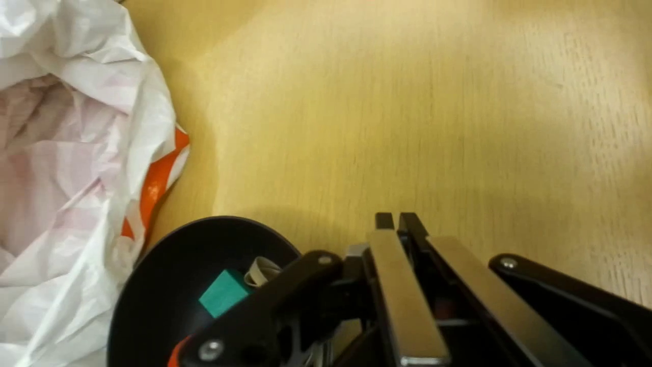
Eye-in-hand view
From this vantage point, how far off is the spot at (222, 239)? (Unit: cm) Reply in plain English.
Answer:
The spot at (222, 239) sits 30.3 cm from the camera.
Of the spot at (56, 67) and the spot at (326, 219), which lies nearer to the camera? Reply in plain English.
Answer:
In the comparison between the spot at (56, 67) and the spot at (326, 219), the closer to the camera is the spot at (326, 219).
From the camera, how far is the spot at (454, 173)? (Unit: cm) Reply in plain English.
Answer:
The estimated depth of the spot at (454, 173) from the camera is 30.5 cm.
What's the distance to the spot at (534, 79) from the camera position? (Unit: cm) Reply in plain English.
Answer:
The z-distance from the camera to the spot at (534, 79) is 31.0 cm.
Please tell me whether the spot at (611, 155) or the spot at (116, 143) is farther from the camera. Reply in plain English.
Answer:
Between the spot at (611, 155) and the spot at (116, 143), the more distant from the lens is the spot at (116, 143).
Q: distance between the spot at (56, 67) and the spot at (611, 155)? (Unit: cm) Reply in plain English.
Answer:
The real-world distance between the spot at (56, 67) and the spot at (611, 155) is approximately 53.5 cm.
